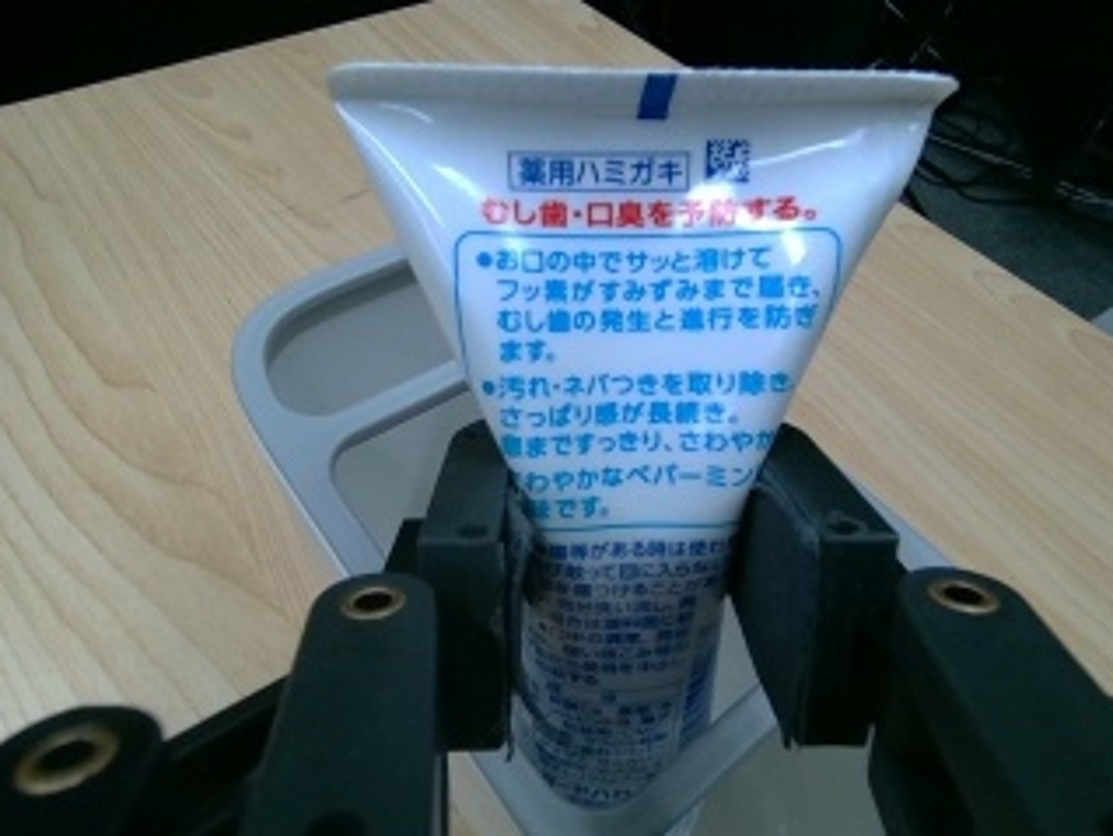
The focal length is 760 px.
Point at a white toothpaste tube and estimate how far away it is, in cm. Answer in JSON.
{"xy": [638, 211], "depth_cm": 7.8}
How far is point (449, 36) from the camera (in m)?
0.452
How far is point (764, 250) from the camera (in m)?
0.079
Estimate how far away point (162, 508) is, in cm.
24.5
